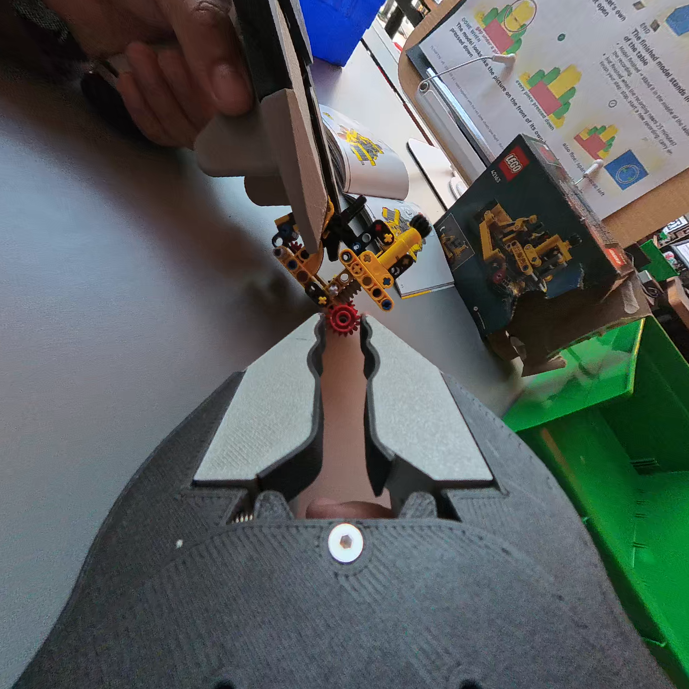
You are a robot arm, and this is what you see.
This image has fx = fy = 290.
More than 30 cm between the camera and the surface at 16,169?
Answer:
no
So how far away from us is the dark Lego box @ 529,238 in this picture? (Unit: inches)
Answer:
Estimated at 10.0 in.
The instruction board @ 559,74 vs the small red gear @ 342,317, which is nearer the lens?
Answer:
The small red gear is closer.
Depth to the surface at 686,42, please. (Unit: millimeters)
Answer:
That's 264 mm.
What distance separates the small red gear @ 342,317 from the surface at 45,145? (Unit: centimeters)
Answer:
Around 17.6 cm.
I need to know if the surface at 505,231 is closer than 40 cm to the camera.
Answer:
yes
